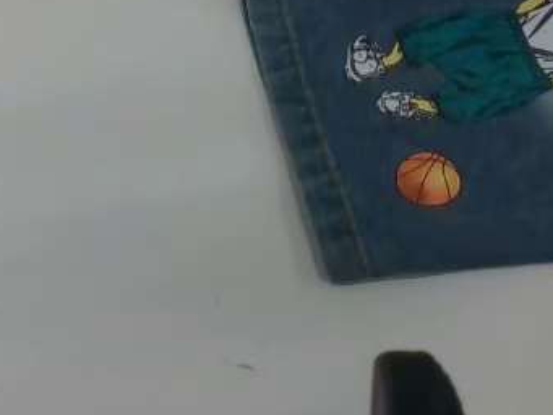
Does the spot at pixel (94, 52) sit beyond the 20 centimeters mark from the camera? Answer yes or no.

yes

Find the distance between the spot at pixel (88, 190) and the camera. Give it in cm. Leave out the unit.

42.0

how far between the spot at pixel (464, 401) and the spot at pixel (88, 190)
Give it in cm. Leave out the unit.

17.5

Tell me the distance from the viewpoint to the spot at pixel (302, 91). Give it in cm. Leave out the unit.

44.6

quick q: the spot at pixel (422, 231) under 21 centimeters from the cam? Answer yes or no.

no

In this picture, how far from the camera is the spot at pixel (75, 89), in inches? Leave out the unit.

17.5

